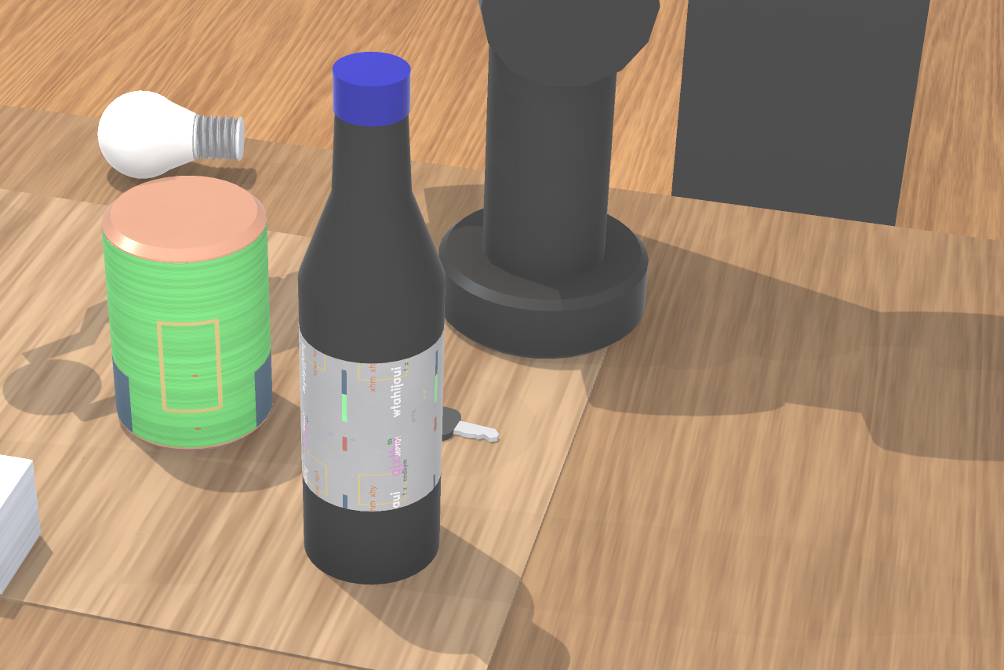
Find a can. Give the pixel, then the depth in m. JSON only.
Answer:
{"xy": [189, 311], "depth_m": 0.945}

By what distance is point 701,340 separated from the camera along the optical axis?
108.7 cm

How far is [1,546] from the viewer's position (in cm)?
89.3

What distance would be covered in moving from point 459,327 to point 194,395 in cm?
16.2

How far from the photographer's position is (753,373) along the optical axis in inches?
41.89

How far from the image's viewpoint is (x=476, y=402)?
103.2 cm

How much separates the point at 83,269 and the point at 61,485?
18.8cm

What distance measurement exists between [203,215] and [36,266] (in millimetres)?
202

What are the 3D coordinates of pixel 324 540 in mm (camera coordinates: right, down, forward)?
(-76, 88, 911)

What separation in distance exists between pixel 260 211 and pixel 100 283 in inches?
7.14

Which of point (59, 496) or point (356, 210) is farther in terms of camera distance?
point (59, 496)

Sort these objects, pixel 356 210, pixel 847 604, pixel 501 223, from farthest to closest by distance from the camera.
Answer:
1. pixel 501 223
2. pixel 847 604
3. pixel 356 210

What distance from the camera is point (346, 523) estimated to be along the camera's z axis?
2.949ft

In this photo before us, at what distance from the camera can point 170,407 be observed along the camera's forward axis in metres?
0.973

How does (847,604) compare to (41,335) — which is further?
(41,335)

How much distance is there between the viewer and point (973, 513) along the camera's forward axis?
974 mm

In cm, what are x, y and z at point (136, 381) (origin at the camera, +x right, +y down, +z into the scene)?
(-16.7, 2.1, 97.3)

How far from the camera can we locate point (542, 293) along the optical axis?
1.051 m
